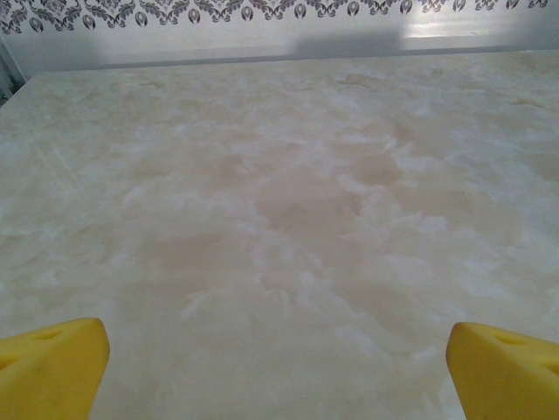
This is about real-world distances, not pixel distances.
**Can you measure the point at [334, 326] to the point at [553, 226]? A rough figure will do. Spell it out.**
one hundred fifty-six millimetres

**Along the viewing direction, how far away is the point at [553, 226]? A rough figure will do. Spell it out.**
two hundred eleven millimetres

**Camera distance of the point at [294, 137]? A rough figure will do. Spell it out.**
two hundred eighty-six millimetres

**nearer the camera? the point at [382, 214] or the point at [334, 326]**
the point at [334, 326]

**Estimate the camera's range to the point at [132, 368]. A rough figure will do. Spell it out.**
one hundred sixty-three millimetres

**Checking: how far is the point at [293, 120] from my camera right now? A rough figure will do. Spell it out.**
three hundred five millimetres

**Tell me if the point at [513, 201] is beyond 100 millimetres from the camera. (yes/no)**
yes

